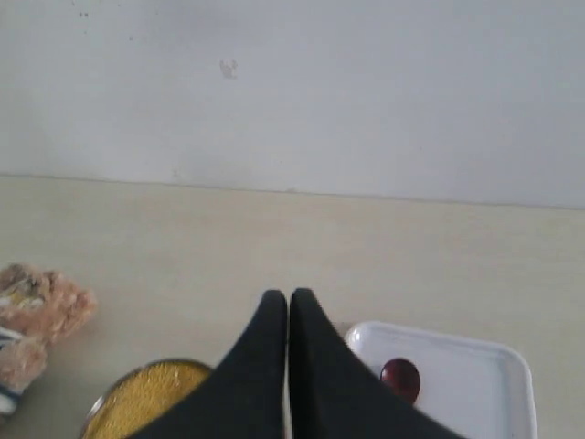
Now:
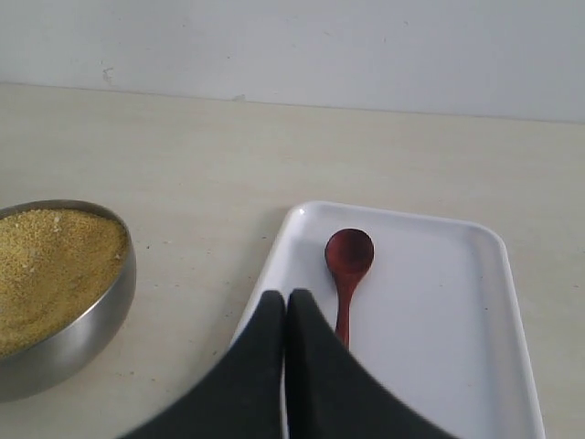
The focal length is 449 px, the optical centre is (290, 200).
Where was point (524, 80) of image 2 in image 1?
[552, 178]
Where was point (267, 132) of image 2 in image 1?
[319, 232]
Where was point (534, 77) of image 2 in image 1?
[561, 175]
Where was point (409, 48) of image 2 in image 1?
[443, 153]
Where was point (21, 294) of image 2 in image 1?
out of view
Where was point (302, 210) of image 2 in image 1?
[358, 335]
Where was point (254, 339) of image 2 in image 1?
on the gripper
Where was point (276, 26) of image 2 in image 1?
[322, 137]
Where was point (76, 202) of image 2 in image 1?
[187, 363]
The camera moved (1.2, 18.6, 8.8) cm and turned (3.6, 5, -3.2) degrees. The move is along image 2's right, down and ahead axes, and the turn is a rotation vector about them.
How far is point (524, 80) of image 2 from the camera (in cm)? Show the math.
Same point in image 1: (552, 178)
Lens distortion: small
Without the rotation = (552, 178) rotated by (-3.6, -5, 3.2) degrees = (502, 220)
Parallax in y = 220 − 80 = 140 px
Pixels from centre = 220 − 200 = 20 px
Depth = (focal length × move down − pixels from centre × move ahead) / parallax = (449 × 18.6 − 20 × 8.8) / 140 = (8351.4 − 176) / 140 = 8175.4 / 140 = 58.4 cm
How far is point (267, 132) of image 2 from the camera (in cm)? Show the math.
Same point in image 1: (319, 232)
Lens distortion: small
Without the rotation = (319, 232) rotated by (-3.6, -5, 3.2) degrees = (277, 261)
Parallax in y = 261 − 132 = 129 px
Pixels from centre = 261 − 200 = 61 px
Depth = (focal length × move down − pixels from centre × move ahead) / parallax = (449 × 18.6 − 61 × 8.8) / 129 = (8351.4 − 536.8) / 129 = 7814.6 / 129 = 60.6 cm
